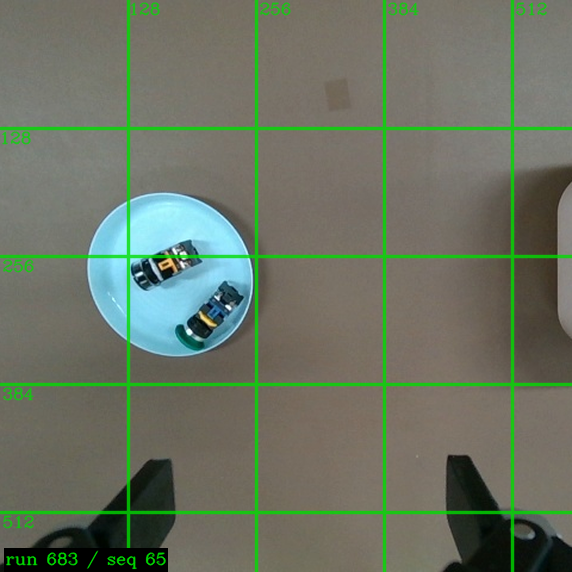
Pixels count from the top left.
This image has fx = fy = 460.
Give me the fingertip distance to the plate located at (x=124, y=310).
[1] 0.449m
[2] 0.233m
[1] 0.449m
